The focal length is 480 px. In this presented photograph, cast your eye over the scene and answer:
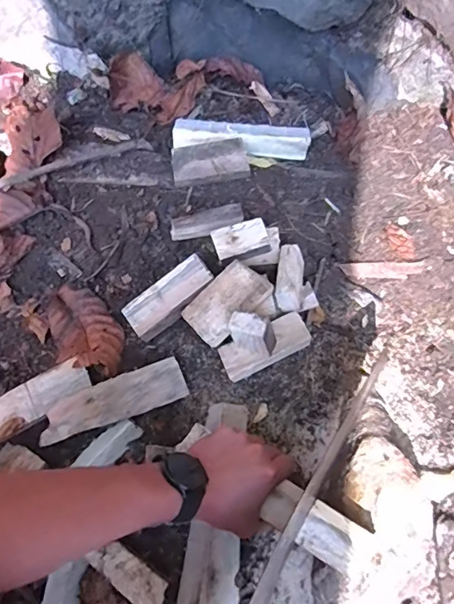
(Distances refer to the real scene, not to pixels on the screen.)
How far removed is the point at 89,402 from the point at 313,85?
0.552 metres

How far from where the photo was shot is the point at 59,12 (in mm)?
677

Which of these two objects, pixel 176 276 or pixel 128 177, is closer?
pixel 176 276

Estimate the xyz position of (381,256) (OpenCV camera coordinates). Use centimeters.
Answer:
(20.6, -6.1, 64.0)

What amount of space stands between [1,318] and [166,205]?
10.44 inches

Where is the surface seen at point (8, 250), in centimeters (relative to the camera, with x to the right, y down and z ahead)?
(-29.2, -6.9, 64.3)

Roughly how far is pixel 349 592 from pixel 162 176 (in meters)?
0.554

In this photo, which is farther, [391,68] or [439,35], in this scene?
[391,68]

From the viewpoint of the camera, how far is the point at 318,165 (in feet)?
2.234

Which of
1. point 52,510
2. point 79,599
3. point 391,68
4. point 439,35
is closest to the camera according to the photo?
point 52,510

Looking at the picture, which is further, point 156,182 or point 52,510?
point 156,182

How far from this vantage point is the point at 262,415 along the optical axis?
1.864ft

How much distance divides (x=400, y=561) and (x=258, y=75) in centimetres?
64.9

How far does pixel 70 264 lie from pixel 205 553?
1.296 ft

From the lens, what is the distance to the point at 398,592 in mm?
474

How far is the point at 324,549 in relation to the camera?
447 millimetres

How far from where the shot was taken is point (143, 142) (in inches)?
26.98

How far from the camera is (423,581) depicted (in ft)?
1.570

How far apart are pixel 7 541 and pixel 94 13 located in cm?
66.8

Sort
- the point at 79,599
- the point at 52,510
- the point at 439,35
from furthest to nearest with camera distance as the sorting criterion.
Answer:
the point at 439,35 → the point at 79,599 → the point at 52,510

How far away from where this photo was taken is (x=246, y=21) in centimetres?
65.9

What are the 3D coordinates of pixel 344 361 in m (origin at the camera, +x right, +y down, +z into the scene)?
(0.144, 0.074, 0.589)

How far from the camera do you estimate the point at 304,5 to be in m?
0.591
